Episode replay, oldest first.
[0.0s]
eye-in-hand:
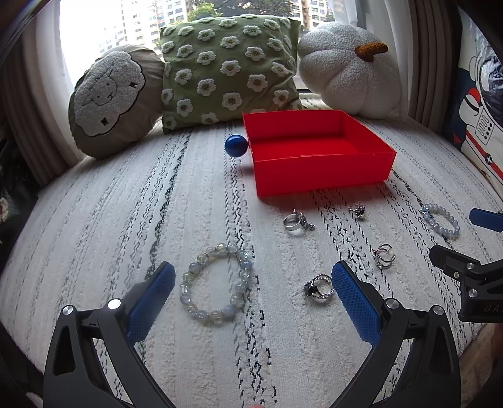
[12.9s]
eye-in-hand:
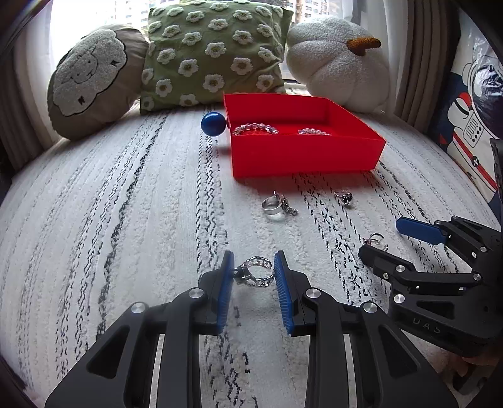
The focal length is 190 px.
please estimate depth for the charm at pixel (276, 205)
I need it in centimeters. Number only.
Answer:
18.3
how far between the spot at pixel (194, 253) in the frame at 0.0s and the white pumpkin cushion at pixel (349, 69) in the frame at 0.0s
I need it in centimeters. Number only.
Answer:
53.0
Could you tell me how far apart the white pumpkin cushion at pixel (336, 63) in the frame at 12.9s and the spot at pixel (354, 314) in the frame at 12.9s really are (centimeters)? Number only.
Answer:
52.3
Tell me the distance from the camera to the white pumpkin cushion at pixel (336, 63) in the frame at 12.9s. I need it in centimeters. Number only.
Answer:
34.4
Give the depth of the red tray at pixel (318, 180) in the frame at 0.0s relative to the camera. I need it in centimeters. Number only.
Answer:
22.2
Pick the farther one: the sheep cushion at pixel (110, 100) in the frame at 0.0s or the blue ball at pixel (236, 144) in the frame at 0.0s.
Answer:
sheep cushion
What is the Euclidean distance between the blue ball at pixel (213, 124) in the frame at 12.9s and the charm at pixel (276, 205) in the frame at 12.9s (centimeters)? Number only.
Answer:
13.5
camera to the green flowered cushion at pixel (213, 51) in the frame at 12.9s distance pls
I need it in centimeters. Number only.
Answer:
31.1
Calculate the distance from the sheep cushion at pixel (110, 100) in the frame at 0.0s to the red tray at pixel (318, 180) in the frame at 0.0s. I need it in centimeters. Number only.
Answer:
51.6
